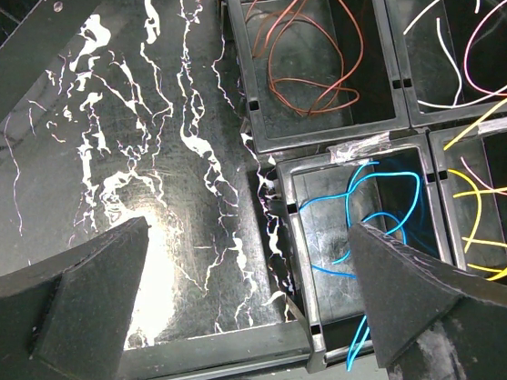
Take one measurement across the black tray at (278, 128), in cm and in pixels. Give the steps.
Physical span ≈ 11.8 cm
Edge pixels: (239, 62), (390, 34)
Span in the image = √((390 − 239)² + (62 − 34)²) = 154 px
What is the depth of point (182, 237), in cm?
32.2
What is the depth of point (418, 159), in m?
0.270
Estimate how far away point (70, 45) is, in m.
0.318
